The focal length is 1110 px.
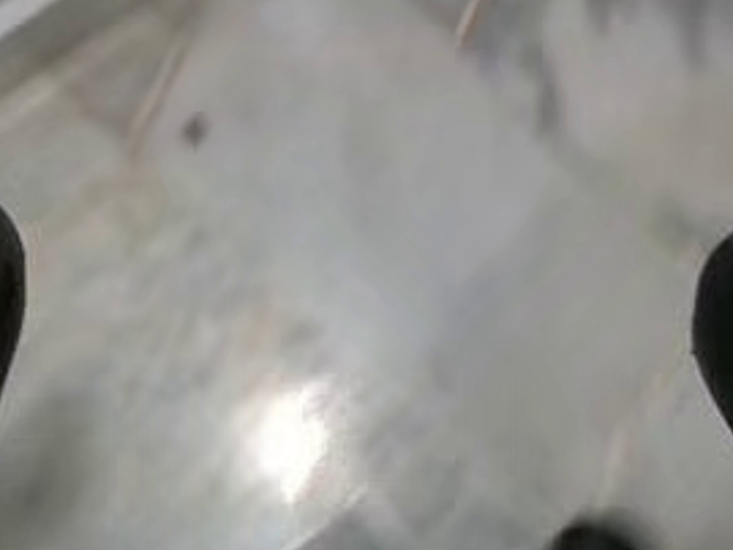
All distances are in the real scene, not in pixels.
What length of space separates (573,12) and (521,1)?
0.04 metres

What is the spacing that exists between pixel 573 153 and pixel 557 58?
0.223ft

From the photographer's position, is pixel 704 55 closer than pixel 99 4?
No

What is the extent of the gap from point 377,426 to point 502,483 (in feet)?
0.27

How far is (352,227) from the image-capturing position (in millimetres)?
704

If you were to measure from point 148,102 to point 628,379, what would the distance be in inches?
13.78

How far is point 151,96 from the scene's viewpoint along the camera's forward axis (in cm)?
69.2

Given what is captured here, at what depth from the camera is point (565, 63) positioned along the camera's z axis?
0.75 metres

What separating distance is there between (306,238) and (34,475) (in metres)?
0.21

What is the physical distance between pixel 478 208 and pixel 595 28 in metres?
0.16

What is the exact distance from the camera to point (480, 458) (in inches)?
27.37

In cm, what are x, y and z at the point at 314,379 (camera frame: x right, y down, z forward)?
(-3.2, 6.3, 68.5)

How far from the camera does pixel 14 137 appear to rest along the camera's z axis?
0.67 m

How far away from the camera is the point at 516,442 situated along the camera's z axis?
70.0cm

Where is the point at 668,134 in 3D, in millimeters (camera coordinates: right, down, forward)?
(204, -96, 759)

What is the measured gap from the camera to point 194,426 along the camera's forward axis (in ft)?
2.19

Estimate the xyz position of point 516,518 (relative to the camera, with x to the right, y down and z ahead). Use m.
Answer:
(0.089, 0.145, 0.693)

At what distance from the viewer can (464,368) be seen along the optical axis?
2.302 ft

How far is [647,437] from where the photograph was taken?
71.6cm
